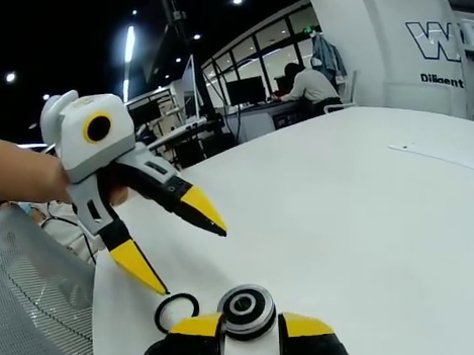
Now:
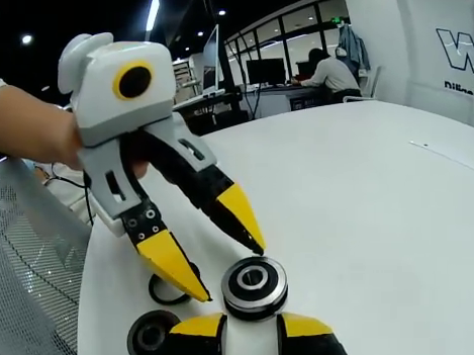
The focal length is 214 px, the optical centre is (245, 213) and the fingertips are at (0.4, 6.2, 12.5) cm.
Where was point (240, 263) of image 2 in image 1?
[230, 292]
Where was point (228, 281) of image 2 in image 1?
[223, 309]
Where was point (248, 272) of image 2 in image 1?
[238, 300]
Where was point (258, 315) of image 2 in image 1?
[251, 335]
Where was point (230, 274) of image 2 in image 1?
[224, 303]
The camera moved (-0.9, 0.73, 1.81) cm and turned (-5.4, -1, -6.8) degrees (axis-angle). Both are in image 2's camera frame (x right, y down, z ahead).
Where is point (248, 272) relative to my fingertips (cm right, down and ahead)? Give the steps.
Same point in image 1: (238, 300)
Lens distortion: too large to triangulate
Estimated depth ≈ 13.4 cm
Right of the camera = (x − centre x) × depth / focal length = (248 − 245) × 13.4 / 214 = 0.2 cm
Down from the camera = (y − centre y) × depth / focal length = (272 − 213) × 13.4 / 214 = 3.7 cm
Offset = (right, down, depth) − fingertips = (0.2, 3.7, 13.4) − (0.4, 6.2, 12.5) = (-0.2, -2.5, 0.9) cm
Between the fingers? no
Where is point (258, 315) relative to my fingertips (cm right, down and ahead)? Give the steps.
Same point in image 1: (251, 335)
Lens distortion: too large to triangulate
Estimated depth ≈ 11.9 cm
Right of the camera ≈ 0.8 cm
Down from the camera ≈ 6.1 cm
Offset = (right, down, depth) − fingertips = (0.8, 6.1, 11.9) − (0.4, 6.2, 12.5) = (0.4, -0.1, -0.6) cm
Between the fingers? yes
